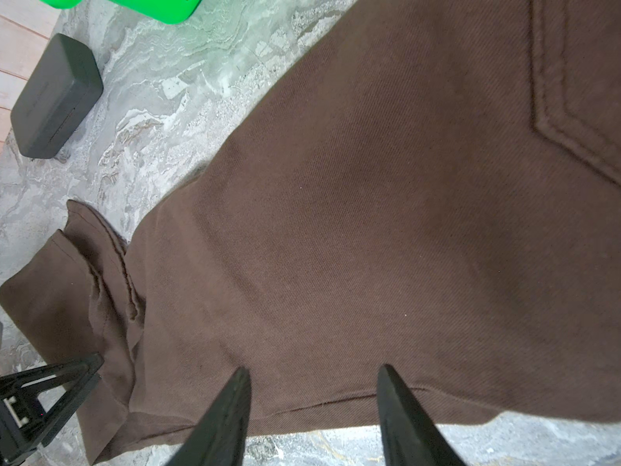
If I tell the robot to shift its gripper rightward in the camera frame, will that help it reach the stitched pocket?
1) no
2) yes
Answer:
2)
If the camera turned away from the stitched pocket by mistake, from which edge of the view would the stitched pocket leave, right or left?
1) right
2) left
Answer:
1)
